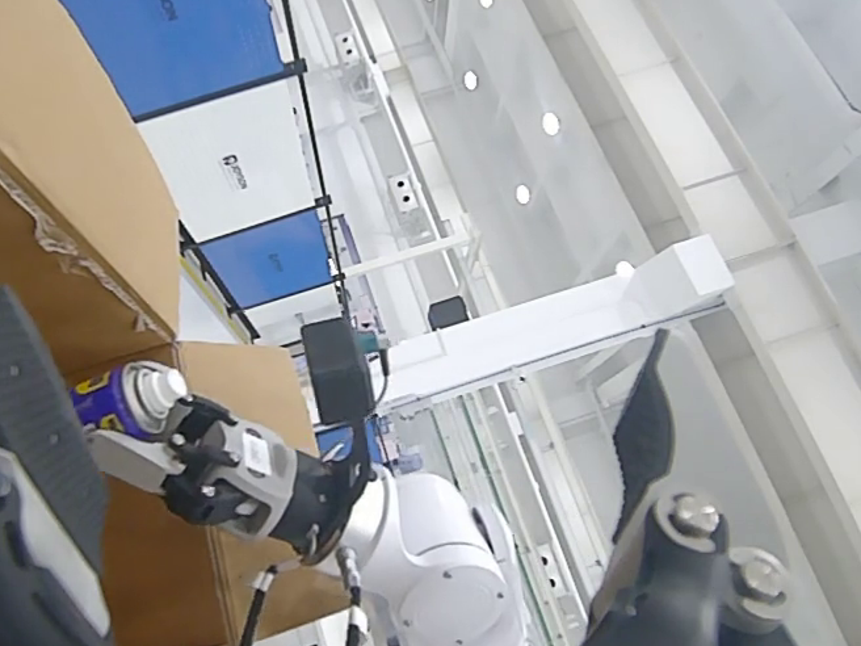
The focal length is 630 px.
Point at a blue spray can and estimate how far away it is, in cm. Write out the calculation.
Pixel: (135, 397)
Edge pixels: (119, 367), (146, 438)
Apparent size = sqrt((146 - 119)^2 + (438 - 367)^2) = 76 px
Physical size ≈ 4.5 cm
Depth = focal length * physical size / apparent size = 630 * 4.5 / 76 = 37.3 cm
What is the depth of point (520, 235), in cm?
729.1
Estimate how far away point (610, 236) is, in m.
5.96
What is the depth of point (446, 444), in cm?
742.3
